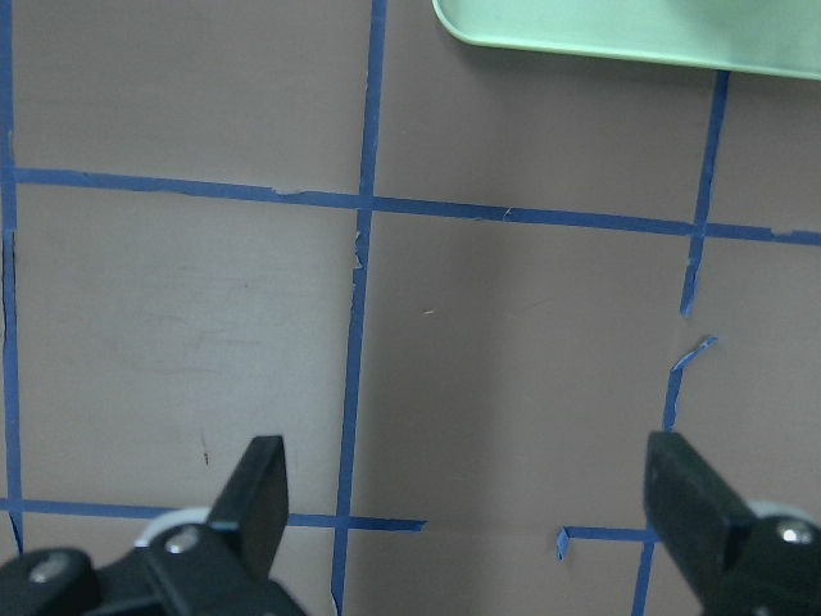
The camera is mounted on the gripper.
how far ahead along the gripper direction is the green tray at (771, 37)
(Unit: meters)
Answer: 0.296 metres.
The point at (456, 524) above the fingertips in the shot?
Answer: No.
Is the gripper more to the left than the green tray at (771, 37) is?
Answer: Yes.
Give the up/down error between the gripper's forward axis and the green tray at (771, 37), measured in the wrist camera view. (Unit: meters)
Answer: 0.167 metres up.
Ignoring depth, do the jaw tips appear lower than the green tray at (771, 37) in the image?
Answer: Yes.
